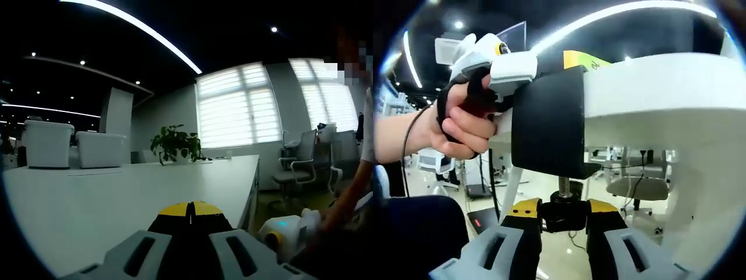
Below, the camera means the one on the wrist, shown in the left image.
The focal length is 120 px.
The distance from the camera to the potted plant located at (175, 143) is 0.97 m.
Measured from the camera, the spot at pixel (99, 157) is 0.67 m away.
The 3D distance between the potted plant located at (175, 143) and the spot at pixel (245, 125) comes to 1.91 m.
The camera sees the spot at pixel (253, 90) at a depth of 2.26 m.
From the look of it, the spot at pixel (256, 80) is 2.22 m from the camera.
Looking at the spot at pixel (189, 62) and the spot at pixel (217, 134), what sits nearer the lens is the spot at pixel (189, 62).
Along the camera's viewing axis, the spot at pixel (245, 125) is 2.36 m out.
